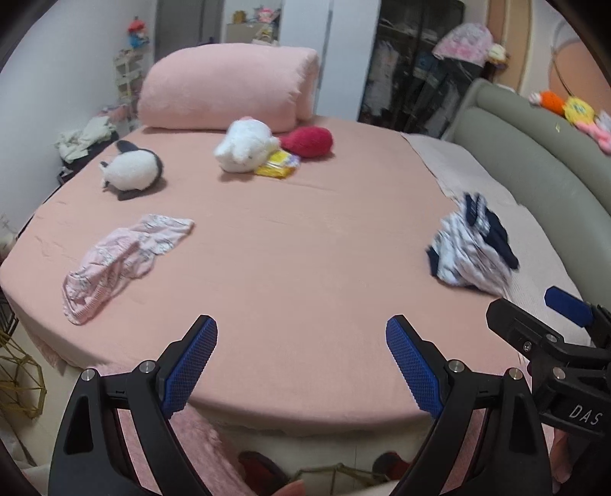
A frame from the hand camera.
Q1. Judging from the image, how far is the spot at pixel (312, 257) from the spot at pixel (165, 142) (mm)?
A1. approx 792 millimeters

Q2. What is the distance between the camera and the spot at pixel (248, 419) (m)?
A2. The depth is 0.256 meters.

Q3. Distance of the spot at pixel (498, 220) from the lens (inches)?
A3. About 15.0 inches.

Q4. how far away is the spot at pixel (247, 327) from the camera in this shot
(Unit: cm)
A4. Its depth is about 32.4 centimeters.

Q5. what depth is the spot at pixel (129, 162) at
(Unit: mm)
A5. Around 453 millimeters.

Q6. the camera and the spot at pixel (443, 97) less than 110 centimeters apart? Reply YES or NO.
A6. NO

